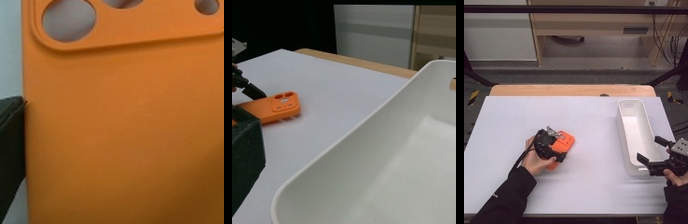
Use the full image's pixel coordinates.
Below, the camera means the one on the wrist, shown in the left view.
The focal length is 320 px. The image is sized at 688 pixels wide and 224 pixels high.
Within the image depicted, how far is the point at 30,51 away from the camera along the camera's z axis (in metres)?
0.090

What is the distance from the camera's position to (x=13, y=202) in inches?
3.84

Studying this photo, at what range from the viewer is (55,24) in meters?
0.114

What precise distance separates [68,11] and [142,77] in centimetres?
4.6

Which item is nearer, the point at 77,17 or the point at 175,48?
the point at 175,48

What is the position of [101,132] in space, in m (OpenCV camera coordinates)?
(-0.003, 0.005, 0.084)

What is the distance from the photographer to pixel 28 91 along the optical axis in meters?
0.089

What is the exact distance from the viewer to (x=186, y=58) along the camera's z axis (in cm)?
8.8

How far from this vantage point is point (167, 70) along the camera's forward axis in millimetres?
87

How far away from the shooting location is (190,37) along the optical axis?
88 mm

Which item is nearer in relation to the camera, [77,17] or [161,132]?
[161,132]

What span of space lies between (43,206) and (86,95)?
3.0cm

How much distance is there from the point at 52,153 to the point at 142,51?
0.037m

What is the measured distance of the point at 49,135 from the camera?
8.5 centimetres

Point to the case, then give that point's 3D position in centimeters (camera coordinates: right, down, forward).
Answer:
(153, 141), at (1.1, 0.8, 8.3)

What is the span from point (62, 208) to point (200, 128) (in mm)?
40

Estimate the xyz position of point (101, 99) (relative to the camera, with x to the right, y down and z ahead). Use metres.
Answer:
(-0.003, -0.003, 0.086)
